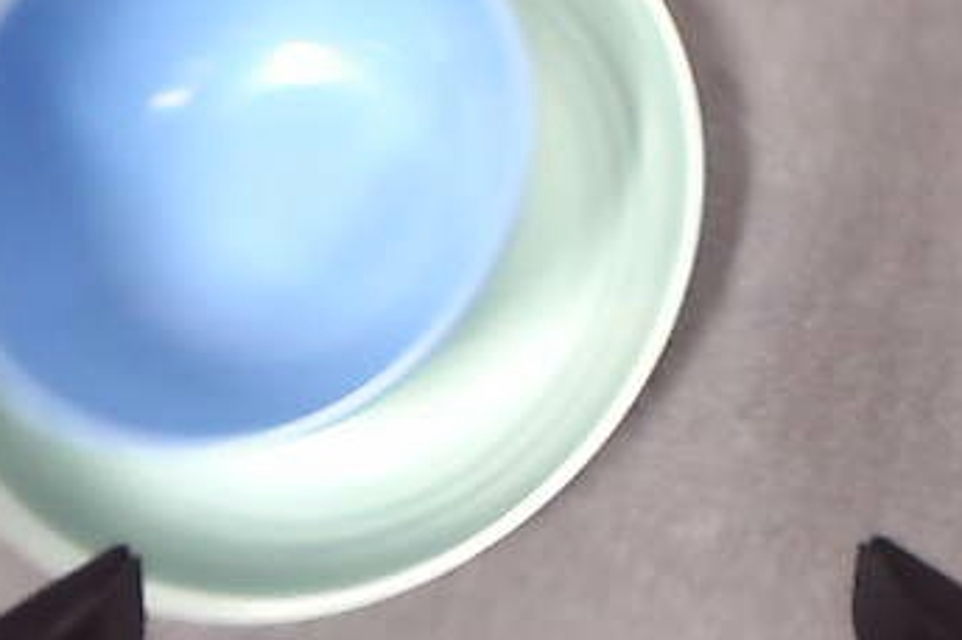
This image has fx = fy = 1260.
Does the bowl at (230, 135) appear on the right-hand side relative to the gripper? Format: JSON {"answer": false}
How far away from the viewer does the bowl at (230, 135) sit, in centimeters? Format: JSON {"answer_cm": 33.4}
Say whether the plate at (560, 342) is less than 30cm from the pincer tips. Format: JSON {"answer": true}
